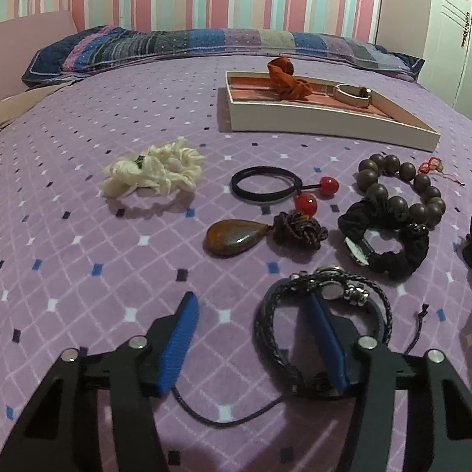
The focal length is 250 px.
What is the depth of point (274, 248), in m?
0.148
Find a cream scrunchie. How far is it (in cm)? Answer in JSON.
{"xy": [130, 167], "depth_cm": 14.1}
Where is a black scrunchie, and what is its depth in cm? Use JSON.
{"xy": [367, 214], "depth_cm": 15.3}
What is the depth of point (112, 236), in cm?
14.4
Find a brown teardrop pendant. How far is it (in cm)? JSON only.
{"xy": [227, 237], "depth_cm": 14.4}
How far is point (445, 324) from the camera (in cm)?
10.9
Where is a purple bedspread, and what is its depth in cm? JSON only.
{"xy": [42, 267], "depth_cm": 12.0}
